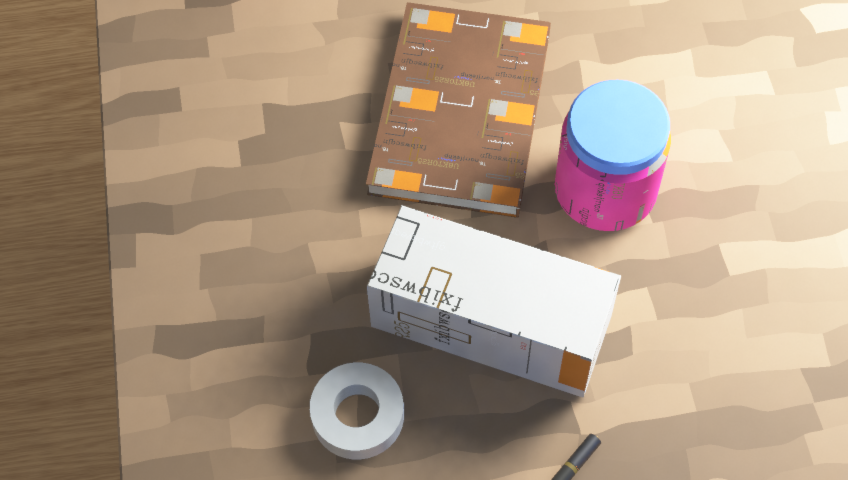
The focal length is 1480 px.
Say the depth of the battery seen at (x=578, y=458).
about 101.8 cm
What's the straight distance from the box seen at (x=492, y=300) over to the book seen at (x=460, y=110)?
about 19.5 cm
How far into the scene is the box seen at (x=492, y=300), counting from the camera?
about 100.9 cm
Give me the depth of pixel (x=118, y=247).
about 111.0 cm
